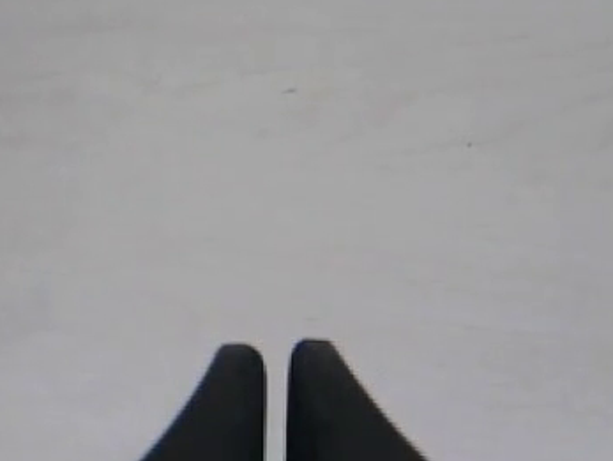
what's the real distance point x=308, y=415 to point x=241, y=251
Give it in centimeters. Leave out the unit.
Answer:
16.6
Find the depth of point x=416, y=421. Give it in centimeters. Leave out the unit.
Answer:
23.9
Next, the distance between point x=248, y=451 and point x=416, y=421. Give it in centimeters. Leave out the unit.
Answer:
15.9
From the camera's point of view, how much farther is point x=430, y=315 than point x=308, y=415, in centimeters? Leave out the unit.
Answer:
15.7
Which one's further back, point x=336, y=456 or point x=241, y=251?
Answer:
point x=241, y=251
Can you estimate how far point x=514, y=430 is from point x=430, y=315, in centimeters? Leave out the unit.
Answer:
3.7
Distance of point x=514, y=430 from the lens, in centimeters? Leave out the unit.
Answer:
23.8
